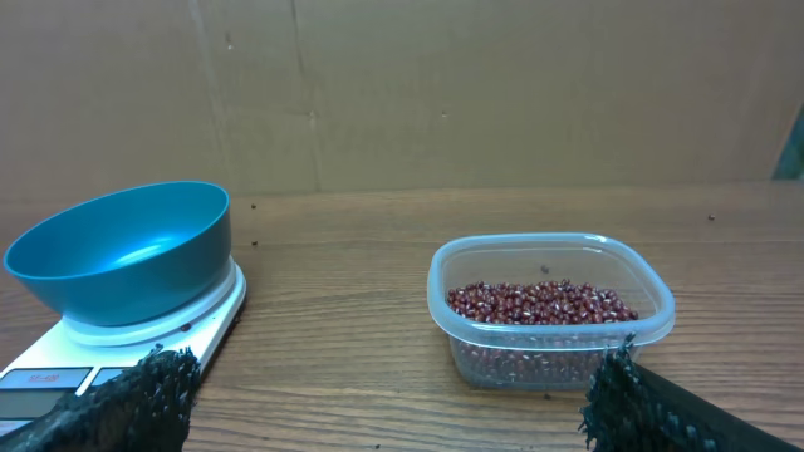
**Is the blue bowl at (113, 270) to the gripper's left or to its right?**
left

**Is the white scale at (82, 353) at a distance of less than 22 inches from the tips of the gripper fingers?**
yep

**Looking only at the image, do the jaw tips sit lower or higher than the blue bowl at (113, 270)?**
lower

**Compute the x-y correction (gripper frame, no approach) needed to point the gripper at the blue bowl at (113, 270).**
7.8 inches to the left, then 2.9 inches down

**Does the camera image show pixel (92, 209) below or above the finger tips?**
above

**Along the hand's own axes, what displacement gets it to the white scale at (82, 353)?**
10.0 inches to the left, then 6.2 inches down, then 7.0 inches forward

